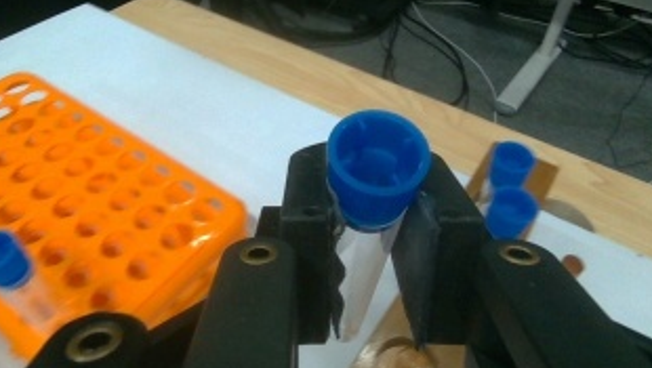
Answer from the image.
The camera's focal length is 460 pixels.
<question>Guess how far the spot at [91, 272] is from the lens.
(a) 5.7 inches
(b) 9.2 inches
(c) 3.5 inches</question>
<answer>b</answer>
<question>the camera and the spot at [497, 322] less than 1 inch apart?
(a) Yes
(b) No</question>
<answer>b</answer>
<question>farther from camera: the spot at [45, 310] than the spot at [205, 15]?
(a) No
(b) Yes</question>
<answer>a</answer>
